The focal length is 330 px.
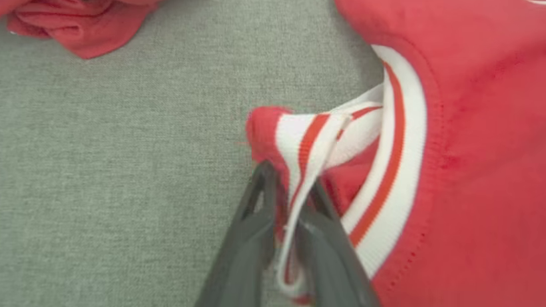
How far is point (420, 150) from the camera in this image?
0.369 feet

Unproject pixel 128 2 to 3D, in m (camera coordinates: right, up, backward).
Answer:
(-0.069, 0.072, -0.152)

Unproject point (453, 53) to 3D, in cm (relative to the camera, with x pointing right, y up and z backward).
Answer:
(7.8, 4.3, -13.8)

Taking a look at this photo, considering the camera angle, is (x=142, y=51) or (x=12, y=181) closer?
(x=12, y=181)

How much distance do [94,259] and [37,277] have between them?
0.023 meters

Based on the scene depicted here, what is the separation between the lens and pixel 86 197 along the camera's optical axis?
0.451ft

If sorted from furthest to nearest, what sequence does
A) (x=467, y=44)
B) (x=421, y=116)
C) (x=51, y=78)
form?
1. (x=51, y=78)
2. (x=467, y=44)
3. (x=421, y=116)

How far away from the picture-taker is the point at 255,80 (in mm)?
167

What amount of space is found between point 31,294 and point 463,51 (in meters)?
0.205

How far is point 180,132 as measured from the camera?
152 mm

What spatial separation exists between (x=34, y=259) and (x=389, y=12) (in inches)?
7.70

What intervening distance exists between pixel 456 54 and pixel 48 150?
187 mm

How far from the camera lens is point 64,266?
0.126 meters

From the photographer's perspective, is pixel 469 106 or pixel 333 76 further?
pixel 333 76

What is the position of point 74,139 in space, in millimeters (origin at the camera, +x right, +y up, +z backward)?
(-92, 7, -148)

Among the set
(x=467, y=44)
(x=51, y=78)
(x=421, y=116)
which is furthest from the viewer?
(x=51, y=78)

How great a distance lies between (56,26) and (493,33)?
0.686ft

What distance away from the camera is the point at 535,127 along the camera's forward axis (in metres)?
0.123

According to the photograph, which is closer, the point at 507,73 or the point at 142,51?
the point at 507,73

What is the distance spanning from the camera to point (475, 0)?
165mm

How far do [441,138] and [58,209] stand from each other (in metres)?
0.156

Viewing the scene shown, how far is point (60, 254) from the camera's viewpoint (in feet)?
0.418

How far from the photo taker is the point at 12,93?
0.158 m
